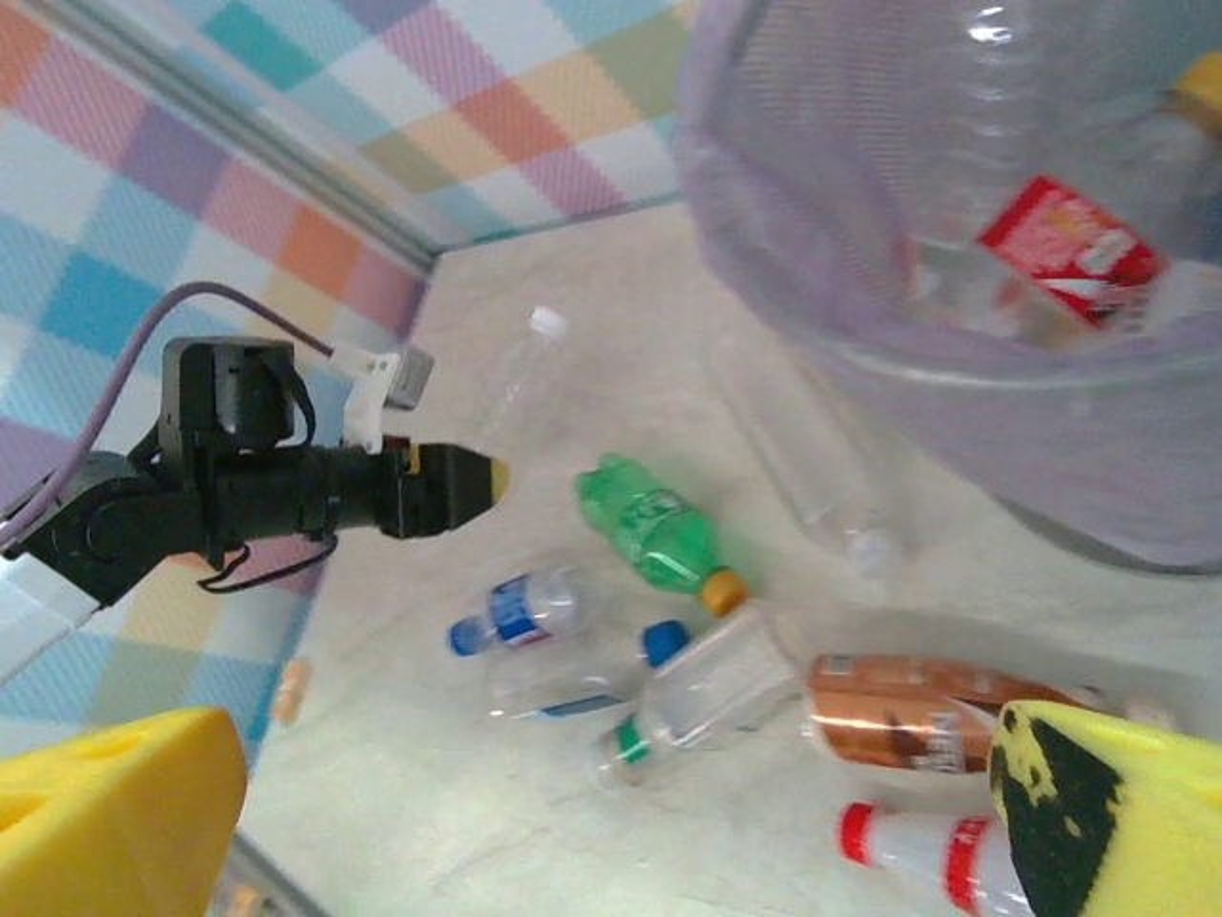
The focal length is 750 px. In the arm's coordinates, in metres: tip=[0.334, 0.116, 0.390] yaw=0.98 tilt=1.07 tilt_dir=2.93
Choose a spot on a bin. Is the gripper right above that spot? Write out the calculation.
Bin: pixel (955, 430)
Going straight down, the gripper lands at: (1051, 828)
Offset right in the image ≈ 0.033 m (measured in the arm's xy plane; from this camera angle, the point appears left of the landing spot)
Offset up in the image ≈ 0.093 m
Image right, in the arm's axes = (cos(yaw), sin(yaw)) = (cos(0.98), sin(0.98)) = (0.557, 0.830)
Image up, in the arm's axes = (-sin(yaw), cos(yaw)) = (-0.830, 0.557)
Move = offset right × image right + offset up × image up = 0.033 × (0.557, 0.830) + 0.093 × (-0.830, 0.557) = (-0.059, 0.079) m
New position = tip + move = (0.334, 0.116) + (-0.059, 0.079) = (0.275, 0.195) m
Length of the move = √((-0.059)² + 0.079²) = 0.099 m
Lined up (within 0.02 m)? 0.099 ≥ 0.02, so no
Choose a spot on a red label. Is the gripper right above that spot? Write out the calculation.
Red label: pixel (1054, 245)
Going straight down, the gripper lands at: (1051, 828)
Offset right in the image ≈ 0.075 m
Offset up in the image ≈ 0.185 m
Image right, in the arm's axes = (cos(yaw), sin(yaw)) = (cos(0.98), sin(0.98)) = (0.557, 0.830)
Image up, in the arm's axes = (-sin(yaw), cos(yaw)) = (-0.830, 0.557)
Move = offset right × image right + offset up × image up = 0.075 × (0.557, 0.830) + 0.185 × (-0.830, 0.557) = (-0.112, 0.165) m
New position = tip + move = (0.334, 0.116) + (-0.112, 0.165) = (0.222, 0.281) m
Length of the move = √((-0.112)² + 0.165²) = 0.199 m
Lined up (within 0.02 m)? 0.199 ≥ 0.02, so no
